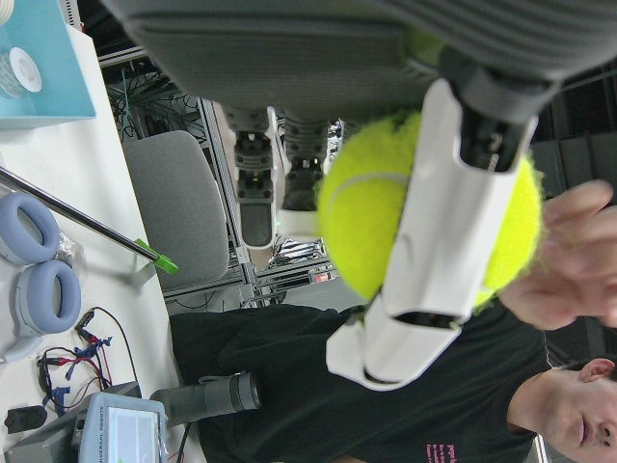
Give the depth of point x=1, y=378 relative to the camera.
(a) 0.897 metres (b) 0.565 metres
b

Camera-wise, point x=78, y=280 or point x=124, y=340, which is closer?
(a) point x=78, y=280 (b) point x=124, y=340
a

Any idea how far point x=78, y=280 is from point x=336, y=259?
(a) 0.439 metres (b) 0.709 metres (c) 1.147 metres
b

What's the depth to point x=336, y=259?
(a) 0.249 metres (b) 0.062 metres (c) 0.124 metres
c

